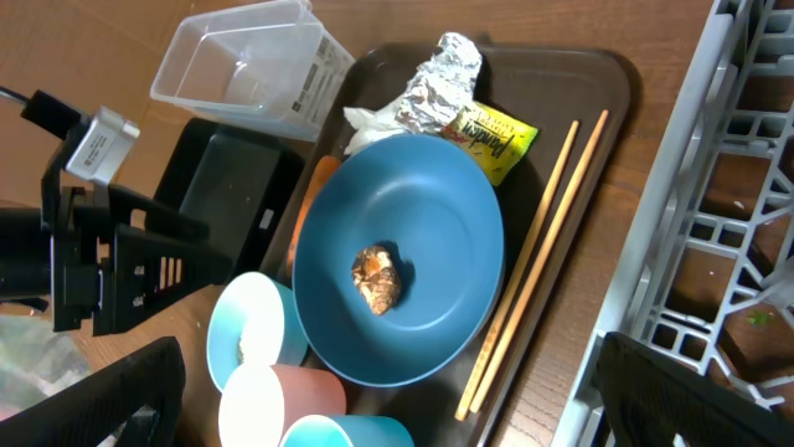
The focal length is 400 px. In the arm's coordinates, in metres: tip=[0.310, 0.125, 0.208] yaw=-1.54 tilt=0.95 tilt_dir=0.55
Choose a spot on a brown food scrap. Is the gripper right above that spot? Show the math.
Brown food scrap: pixel (376, 279)
Where the gripper would land: (583, 370)
Offset right in the image ≈ -0.149 m
Offset up in the image ≈ 0.072 m
Image right, in the arm's axes = (cos(yaw), sin(yaw)) = (cos(-1.54), sin(-1.54)) = (0.031, -1.000)
Image up, in the arm's axes = (-sin(yaw), cos(yaw)) = (1.000, 0.031)
Move = offset right · image right + offset up · image up = -0.149 · (0.031, -1.000) + 0.072 · (1.000, 0.031) = (0.067, 0.151) m
New position = tip + move = (0.310, 0.125) + (0.067, 0.151) = (0.377, 0.276) m
Distance to move = √(0.067² + 0.151²) = 0.165 m
Lined up (within 0.02 m)? 0.165 ≥ 0.02, so no
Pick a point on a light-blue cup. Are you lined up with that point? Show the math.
Light-blue cup: pixel (356, 428)
Where the gripper would land: (583, 370)
Offset right in the image ≈ -0.136 m
Offset up in the image ≈ -0.039 m
Image right, in the arm's axes = (cos(yaw), sin(yaw)) = (cos(-1.54), sin(-1.54)) = (0.031, -1.000)
Image up, in the arm's axes = (-sin(yaw), cos(yaw)) = (1.000, 0.031)
Move = offset right · image right + offset up · image up = -0.136 · (0.031, -1.000) + (-0.039) · (1.000, 0.031) = (-0.043, 0.135) m
New position = tip + move = (0.310, 0.125) + (-0.043, 0.135) = (0.267, 0.260) m
Distance to move = √((-0.043)² + 0.135²) = 0.142 m
Lined up (within 0.02 m)? 0.142 ≥ 0.02, so no
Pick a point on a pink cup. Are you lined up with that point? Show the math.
Pink cup: pixel (277, 392)
Where the gripper would land: (583, 370)
Offset right in the image ≈ -0.205 m
Offset up in the image ≈ -0.018 m
Image right, in the arm's axes = (cos(yaw), sin(yaw)) = (cos(-1.54), sin(-1.54)) = (0.031, -1.000)
Image up, in the arm's axes = (-sin(yaw), cos(yaw)) = (1.000, 0.031)
Move = offset right · image right + offset up · image up = -0.205 · (0.031, -1.000) + (-0.018) · (1.000, 0.031) = (-0.024, 0.204) m
New position = tip + move = (0.310, 0.125) + (-0.024, 0.204) = (0.286, 0.329) m
Distance to move = √((-0.024)² + 0.204²) = 0.205 m
Lined up (within 0.02 m)? 0.205 ≥ 0.02, so no
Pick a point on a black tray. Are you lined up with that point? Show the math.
Black tray: pixel (552, 86)
Where the gripper would land: (583, 370)
Offset right in the image ≈ 0.009 m, ignoring height (the point only appears left of the landing spot because of the viewpoint)
Offset up in the image ≈ 0.217 m
Image right, in the arm's axes = (cos(yaw), sin(yaw)) = (cos(-1.54), sin(-1.54)) = (0.031, -1.000)
Image up, in the arm's axes = (-sin(yaw), cos(yaw)) = (1.000, 0.031)
Move = offset right · image right + offset up · image up = 0.009 · (0.031, -1.000) + 0.217 · (1.000, 0.031) = (0.217, -0.002) m
New position = tip + move = (0.310, 0.125) + (0.217, -0.002) = (0.527, 0.123) m
Distance to move = √(0.217² + (-0.002)²) = 0.217 m
Lined up (within 0.02 m)? 0.217 ≥ 0.02, so no
